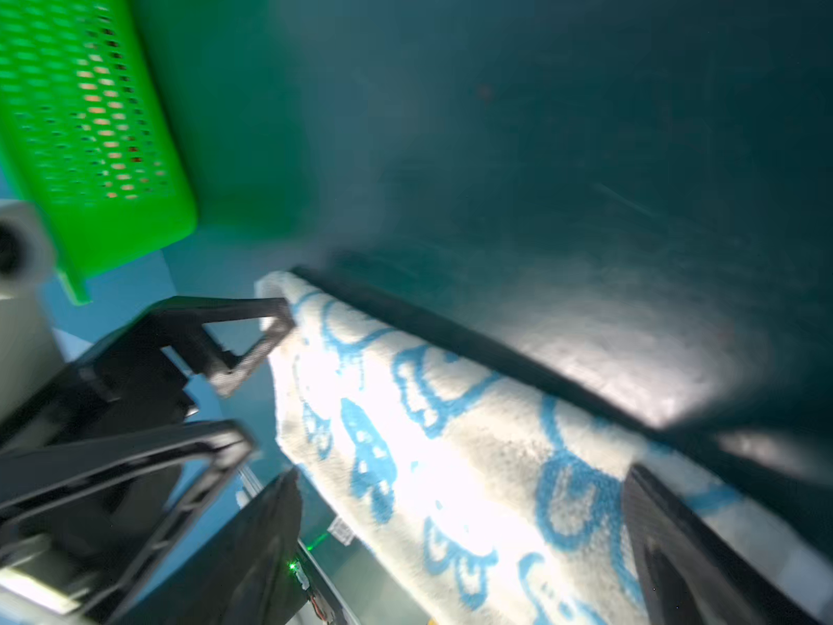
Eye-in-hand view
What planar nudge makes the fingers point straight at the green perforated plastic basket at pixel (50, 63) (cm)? 26.7 centimetres left and 10.9 centimetres up to line up with the green perforated plastic basket at pixel (50, 63).
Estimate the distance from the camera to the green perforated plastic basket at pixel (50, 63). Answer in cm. It's roughly 23.3 centimetres from the lens.
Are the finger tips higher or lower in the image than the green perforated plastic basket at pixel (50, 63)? In the image, the finger tips appear lower than the green perforated plastic basket at pixel (50, 63).
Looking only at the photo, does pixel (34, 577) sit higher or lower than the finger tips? Pixel (34, 577) is lower in the photo.
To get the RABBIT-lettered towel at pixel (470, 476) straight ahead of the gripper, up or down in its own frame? In the end effector's frame, the vertical direction toward the RABBIT-lettered towel at pixel (470, 476) is down.
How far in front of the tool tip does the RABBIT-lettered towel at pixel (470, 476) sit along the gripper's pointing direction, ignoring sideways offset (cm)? It's 2.3 centimetres.
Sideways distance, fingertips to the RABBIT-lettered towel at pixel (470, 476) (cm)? My estimate is 0.7 centimetres right.
